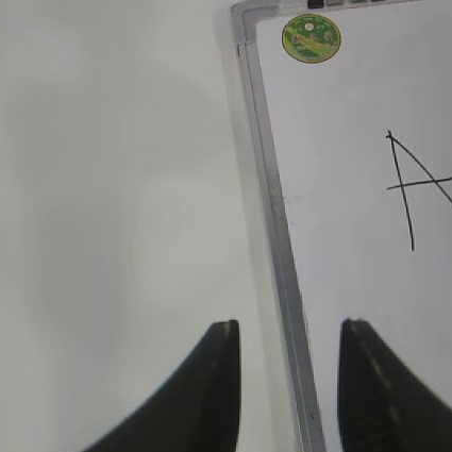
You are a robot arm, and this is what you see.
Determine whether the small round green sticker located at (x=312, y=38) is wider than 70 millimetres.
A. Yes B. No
B
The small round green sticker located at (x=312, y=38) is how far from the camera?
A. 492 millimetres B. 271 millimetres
A
